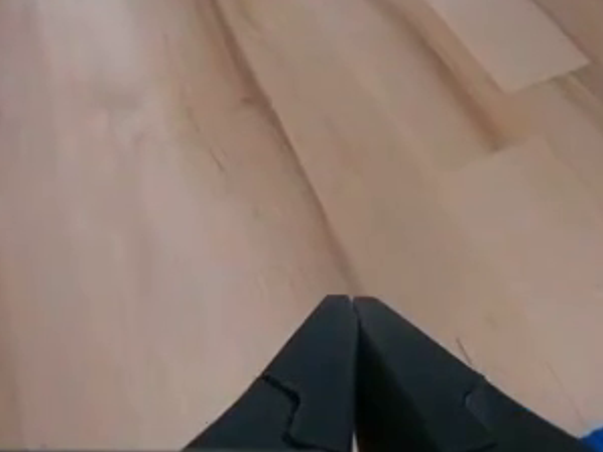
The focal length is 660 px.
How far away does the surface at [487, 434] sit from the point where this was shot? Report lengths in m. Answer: The surface at [487, 434] sits about 0.063 m away.
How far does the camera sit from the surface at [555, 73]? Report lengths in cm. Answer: Close to 27.9 cm.
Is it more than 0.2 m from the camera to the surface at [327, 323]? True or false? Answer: False.
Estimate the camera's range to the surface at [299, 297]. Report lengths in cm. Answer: It's 23.4 cm away.
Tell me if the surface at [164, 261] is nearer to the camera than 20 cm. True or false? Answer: False.
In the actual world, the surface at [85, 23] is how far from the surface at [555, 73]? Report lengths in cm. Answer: That's roughly 23.7 cm.
